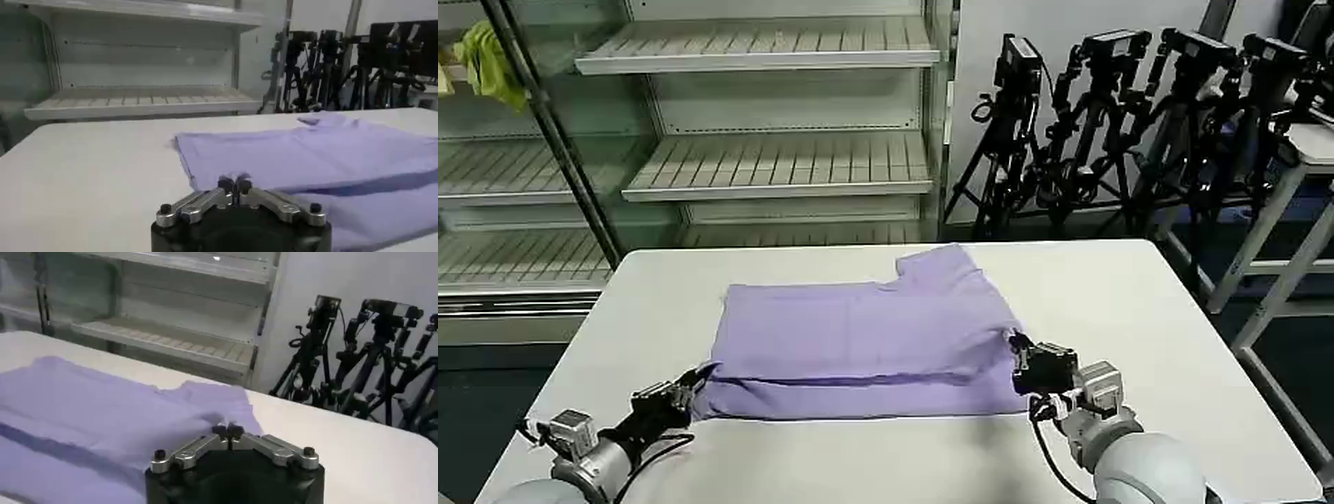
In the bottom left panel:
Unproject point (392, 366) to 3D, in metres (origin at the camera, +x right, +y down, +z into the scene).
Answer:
(0.781, -0.074, 1.026)

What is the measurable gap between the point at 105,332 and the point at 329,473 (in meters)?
1.107

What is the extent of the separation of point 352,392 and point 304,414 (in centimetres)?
62.6

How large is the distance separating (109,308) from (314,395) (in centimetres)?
126.4

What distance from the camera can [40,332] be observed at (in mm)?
1531

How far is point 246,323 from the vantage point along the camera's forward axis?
1.266 metres

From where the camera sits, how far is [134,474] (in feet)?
0.974

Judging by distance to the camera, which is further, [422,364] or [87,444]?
[422,364]

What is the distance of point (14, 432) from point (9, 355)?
34.8 cm

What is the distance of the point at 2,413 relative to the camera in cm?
36.0

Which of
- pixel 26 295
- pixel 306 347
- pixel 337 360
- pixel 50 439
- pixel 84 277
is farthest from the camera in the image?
pixel 26 295

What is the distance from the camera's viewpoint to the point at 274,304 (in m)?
1.210

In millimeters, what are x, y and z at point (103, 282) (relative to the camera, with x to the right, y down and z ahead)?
(-669, -564, 1272)

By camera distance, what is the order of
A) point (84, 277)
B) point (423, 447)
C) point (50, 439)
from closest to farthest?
point (50, 439)
point (423, 447)
point (84, 277)

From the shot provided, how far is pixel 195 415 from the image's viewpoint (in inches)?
17.49

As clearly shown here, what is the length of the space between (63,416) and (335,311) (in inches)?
35.11

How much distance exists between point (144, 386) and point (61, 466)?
25.7 centimetres

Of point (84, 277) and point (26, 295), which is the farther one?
point (26, 295)

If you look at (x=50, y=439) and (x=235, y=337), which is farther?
(x=235, y=337)

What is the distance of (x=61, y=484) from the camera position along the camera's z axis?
0.873ft

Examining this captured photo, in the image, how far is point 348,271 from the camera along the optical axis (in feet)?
4.099

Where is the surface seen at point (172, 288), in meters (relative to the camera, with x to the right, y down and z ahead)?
(-0.286, -0.544, 1.304)

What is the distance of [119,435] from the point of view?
1.183 ft
